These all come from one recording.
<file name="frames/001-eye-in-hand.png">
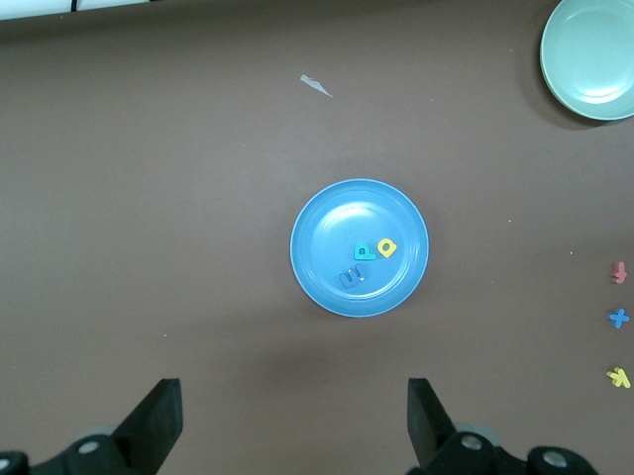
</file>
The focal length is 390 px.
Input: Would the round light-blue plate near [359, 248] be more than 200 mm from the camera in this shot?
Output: Yes
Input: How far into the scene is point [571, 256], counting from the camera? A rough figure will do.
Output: About 579 mm
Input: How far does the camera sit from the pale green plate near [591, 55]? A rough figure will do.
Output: About 565 mm
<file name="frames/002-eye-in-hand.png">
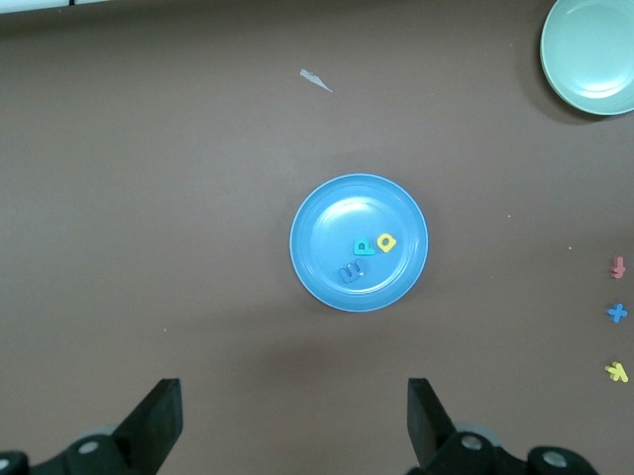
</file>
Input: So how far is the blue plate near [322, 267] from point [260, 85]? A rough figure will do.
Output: About 279 mm
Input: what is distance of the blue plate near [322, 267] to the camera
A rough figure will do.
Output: About 561 mm
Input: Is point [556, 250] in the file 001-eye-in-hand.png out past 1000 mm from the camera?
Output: No
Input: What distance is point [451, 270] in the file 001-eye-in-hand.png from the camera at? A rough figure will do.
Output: About 574 mm
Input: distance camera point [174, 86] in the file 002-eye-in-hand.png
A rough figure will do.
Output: About 550 mm
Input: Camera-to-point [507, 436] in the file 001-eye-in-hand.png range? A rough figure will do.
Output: About 587 mm
